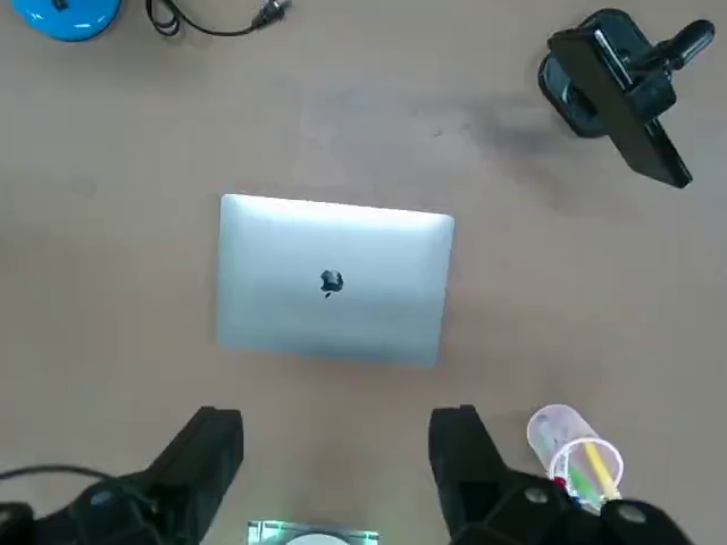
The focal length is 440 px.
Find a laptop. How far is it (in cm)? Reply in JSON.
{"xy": [322, 278], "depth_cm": 58.5}
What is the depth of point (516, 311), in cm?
60.0
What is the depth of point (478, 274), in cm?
59.1
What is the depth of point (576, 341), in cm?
60.6
